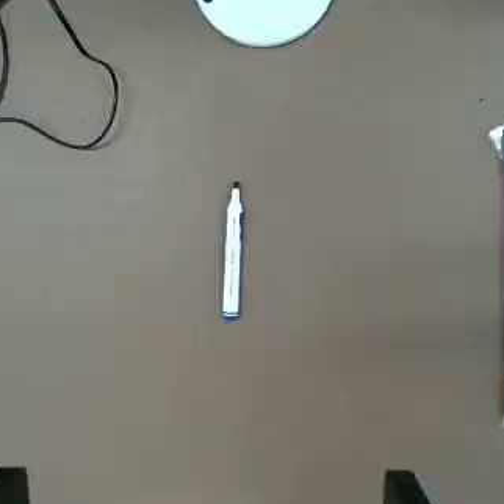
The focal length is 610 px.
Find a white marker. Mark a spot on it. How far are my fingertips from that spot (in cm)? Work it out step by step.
Where the fingertips would meet: pixel (210, 479), depth ≈ 15.6 cm
White marker: pixel (234, 212), depth ≈ 60.1 cm
Ahead = object depth - fingertip depth = 60.1 - 15.6 = 44.5 cm
Right of the fingertips ≈ 0.0 cm
Down from the fingertips ≈ -12.0 cm
Distance = √(ahead² + right² + down²) = √(44.5² + 0.0² + (-12.0)²) = 46.1 cm
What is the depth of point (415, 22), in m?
0.58
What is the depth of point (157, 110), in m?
0.60
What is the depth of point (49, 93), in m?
0.60
